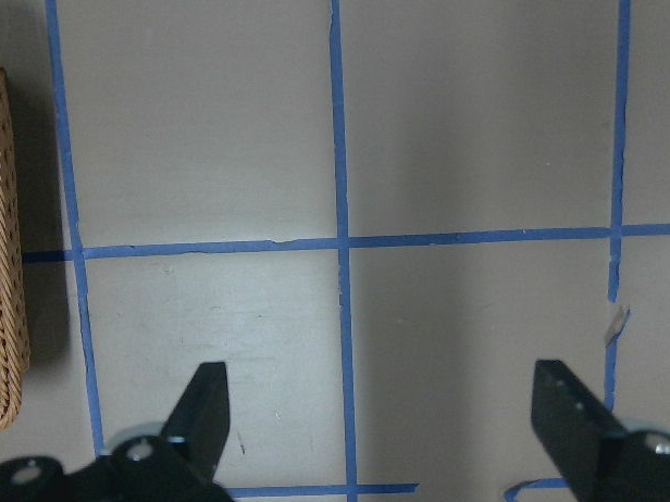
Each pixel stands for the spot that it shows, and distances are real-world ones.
Operator: Say how far point (320, 246) is from point (631, 476).
Robot: 0.370 m.
Operator: What's the distance from my viewpoint to point (581, 325)?
Robot: 0.451 m.
Operator: How far from the camera would you say point (110, 413) is?
Robot: 0.480 m.
Operator: Is point (416, 373) located more distant from the camera compared to point (631, 476)? Return a boolean.
Robot: True
Operator: please estimate depth for point (320, 246)
Robot: 0.449 m.
Operator: how far away is point (498, 227) from point (322, 313)
Robot: 0.173 m.
Operator: From this vantage point, how far off is point (322, 313)?
Robot: 0.458 m.
